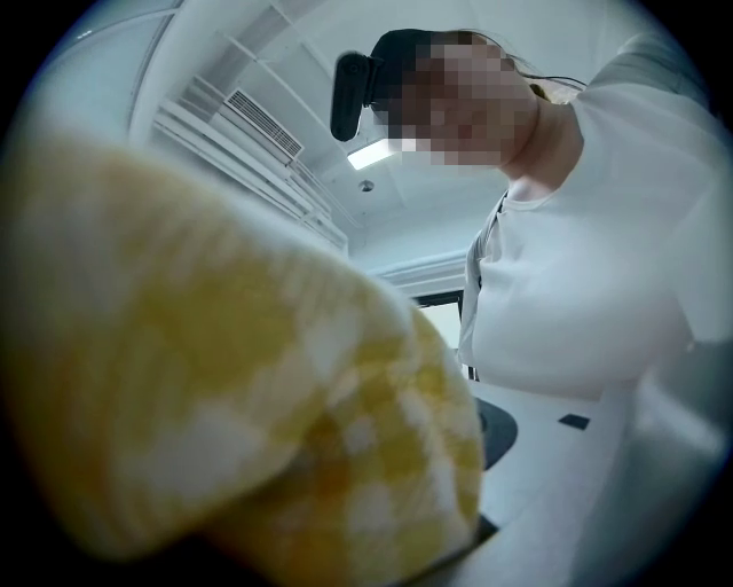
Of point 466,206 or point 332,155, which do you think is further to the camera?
point 466,206

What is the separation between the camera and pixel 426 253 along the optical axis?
95.19 inches

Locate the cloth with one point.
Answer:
[229, 377]

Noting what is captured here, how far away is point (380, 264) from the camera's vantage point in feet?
8.847

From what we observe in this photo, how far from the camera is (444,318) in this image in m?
2.517

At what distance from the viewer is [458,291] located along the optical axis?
97.47 inches

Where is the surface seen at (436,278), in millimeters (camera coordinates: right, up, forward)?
(1010, 198, 2411)

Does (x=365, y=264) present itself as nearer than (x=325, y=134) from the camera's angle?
No

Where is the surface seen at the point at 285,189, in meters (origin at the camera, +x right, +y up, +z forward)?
(-0.942, 1.174, 1.710)

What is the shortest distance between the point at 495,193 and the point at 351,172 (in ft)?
7.457

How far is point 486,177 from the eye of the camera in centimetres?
214.3

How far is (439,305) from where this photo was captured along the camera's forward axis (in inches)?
101.98

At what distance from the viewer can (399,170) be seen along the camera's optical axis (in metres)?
2.126

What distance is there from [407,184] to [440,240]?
3.287ft

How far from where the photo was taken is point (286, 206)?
6.382 feet

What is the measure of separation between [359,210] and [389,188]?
711mm

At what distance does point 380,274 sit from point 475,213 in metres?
1.733
